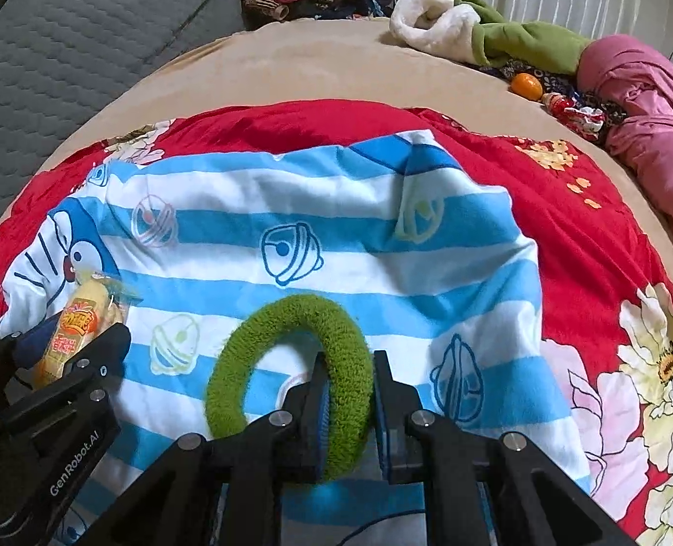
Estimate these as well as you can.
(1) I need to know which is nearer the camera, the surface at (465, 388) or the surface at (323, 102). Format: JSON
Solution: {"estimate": "surface at (465, 388)"}
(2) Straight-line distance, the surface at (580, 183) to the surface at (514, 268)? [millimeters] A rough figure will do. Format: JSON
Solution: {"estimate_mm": 207}
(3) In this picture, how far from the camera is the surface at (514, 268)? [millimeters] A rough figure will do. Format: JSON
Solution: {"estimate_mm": 104}
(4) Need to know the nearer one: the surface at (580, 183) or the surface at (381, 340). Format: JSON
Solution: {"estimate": "surface at (381, 340)"}
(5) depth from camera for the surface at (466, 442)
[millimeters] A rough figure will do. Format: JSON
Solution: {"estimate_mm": 62}
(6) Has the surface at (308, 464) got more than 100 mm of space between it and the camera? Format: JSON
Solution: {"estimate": false}
